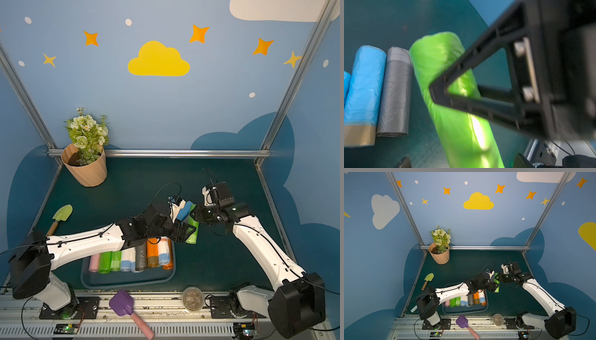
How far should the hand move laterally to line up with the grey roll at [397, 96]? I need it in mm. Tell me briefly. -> 105 mm to the left.
